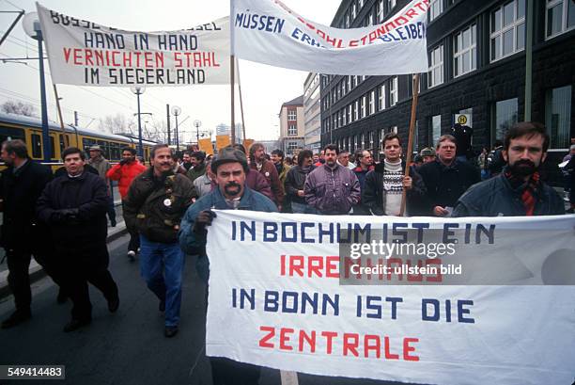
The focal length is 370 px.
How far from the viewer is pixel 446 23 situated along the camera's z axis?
58.5 ft

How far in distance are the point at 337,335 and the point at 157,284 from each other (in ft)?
7.17

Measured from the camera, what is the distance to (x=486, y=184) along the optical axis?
2.34 meters

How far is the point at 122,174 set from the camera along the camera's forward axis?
6.48 meters

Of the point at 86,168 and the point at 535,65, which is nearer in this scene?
the point at 86,168

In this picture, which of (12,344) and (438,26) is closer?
(12,344)

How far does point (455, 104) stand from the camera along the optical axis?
17.3 metres

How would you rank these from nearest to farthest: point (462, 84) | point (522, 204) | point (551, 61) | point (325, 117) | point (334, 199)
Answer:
point (522, 204)
point (334, 199)
point (551, 61)
point (462, 84)
point (325, 117)

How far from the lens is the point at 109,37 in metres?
4.47

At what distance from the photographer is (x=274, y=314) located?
7.74ft

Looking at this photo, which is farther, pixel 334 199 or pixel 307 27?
pixel 334 199

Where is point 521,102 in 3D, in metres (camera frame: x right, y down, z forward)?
(8.28, -3.18, 12.92)

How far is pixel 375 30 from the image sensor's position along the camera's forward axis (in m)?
4.06

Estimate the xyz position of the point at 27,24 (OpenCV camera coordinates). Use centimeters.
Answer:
(-519, -334, 731)

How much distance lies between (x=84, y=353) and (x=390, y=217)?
2.85 m

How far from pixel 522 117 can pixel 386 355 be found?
13.7m

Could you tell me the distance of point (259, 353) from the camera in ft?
7.65

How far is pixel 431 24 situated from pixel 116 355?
20.9 metres

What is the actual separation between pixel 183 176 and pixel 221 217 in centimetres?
158

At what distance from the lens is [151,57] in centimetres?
454

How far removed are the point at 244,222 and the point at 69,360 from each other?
204cm

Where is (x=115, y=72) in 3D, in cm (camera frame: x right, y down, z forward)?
(-211, -147, 448)

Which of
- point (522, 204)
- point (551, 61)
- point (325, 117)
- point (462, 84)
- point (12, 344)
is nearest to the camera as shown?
point (522, 204)
